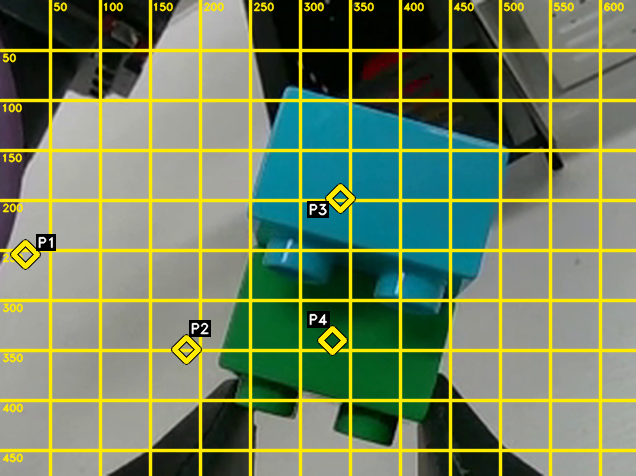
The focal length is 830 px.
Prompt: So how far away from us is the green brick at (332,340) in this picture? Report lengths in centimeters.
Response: 12.4

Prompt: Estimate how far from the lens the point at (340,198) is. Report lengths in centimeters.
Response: 11.3

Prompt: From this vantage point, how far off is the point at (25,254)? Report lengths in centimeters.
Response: 68.0

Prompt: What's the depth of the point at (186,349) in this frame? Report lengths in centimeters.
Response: 55.3

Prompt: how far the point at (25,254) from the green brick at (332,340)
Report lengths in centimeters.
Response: 60.4

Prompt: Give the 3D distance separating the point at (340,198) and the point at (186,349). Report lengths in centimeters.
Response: 45.6

